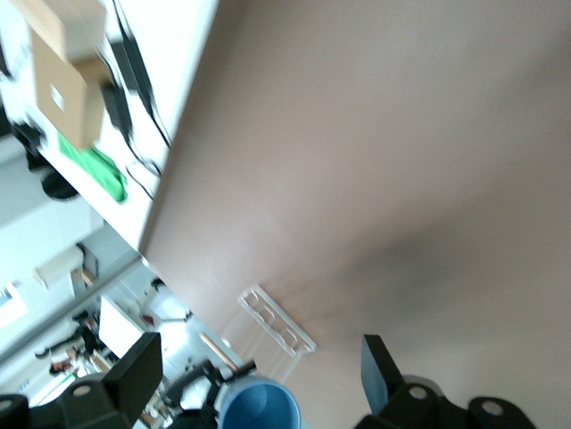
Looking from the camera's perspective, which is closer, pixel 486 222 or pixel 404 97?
pixel 404 97

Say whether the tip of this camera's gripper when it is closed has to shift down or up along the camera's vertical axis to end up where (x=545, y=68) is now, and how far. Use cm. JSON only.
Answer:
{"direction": "up", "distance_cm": 20.3}

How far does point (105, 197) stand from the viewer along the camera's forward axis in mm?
1176

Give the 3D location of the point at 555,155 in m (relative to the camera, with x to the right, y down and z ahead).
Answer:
(0.289, -0.066, 0.369)

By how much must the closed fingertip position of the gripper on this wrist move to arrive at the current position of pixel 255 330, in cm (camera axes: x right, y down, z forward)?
(-9.0, 30.0, 92.2)

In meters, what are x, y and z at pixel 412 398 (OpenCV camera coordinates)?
(0.037, 0.054, 0.101)

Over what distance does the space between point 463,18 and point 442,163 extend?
16.6cm

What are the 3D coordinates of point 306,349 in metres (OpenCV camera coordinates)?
(0.052, 0.369, 0.951)

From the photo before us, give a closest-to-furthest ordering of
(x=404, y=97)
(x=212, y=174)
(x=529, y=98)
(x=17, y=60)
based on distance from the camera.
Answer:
(x=529, y=98) → (x=404, y=97) → (x=212, y=174) → (x=17, y=60)

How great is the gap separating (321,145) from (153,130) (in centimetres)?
44.2

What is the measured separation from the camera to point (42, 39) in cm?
72.4

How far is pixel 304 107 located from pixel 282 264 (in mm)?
391

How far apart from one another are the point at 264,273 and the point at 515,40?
0.670 metres

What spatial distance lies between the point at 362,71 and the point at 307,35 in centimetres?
8.9

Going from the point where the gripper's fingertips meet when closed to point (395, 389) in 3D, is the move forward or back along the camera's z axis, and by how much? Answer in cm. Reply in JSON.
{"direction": "back", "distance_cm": 5.2}

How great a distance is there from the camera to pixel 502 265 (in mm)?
476

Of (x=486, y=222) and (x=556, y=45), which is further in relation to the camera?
(x=486, y=222)

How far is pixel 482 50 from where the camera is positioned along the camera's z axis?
0.353 m

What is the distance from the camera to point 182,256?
1.086m

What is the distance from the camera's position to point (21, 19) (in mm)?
827

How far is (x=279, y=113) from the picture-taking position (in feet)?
1.803

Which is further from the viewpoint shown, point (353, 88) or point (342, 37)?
point (353, 88)

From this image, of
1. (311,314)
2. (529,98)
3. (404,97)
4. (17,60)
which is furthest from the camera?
(17,60)

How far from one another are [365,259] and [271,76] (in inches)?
13.79

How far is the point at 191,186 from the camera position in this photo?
82.7cm

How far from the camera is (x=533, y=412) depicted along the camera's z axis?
59.7cm

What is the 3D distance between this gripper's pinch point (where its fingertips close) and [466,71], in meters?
0.364
